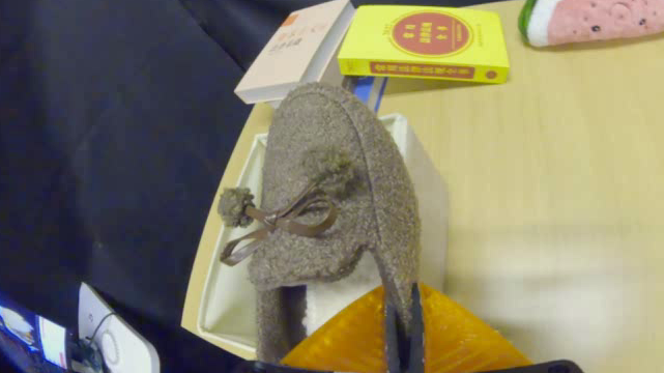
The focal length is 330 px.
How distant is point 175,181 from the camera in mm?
971

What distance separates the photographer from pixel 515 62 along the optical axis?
451mm

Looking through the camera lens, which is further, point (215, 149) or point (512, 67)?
point (215, 149)

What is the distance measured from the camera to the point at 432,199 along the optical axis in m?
0.316

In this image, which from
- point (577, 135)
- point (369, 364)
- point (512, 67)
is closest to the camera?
point (369, 364)

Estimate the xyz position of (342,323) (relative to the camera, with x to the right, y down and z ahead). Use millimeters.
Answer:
(1, 61, 119)

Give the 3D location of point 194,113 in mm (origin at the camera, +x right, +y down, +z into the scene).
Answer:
(-445, -237, 964)

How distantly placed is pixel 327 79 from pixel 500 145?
0.941ft

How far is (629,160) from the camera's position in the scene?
0.929 ft

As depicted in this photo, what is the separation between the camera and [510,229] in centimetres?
33.2

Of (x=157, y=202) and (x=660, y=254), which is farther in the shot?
(x=157, y=202)

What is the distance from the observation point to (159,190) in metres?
0.935

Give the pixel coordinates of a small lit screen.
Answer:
(24, 330)

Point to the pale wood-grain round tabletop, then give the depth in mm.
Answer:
[656, 196], 245 mm

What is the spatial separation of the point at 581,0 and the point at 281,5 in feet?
2.482

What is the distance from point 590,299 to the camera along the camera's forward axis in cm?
24.4

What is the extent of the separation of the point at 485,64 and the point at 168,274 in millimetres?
1105

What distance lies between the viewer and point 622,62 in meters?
0.340

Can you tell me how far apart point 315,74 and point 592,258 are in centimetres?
48.2
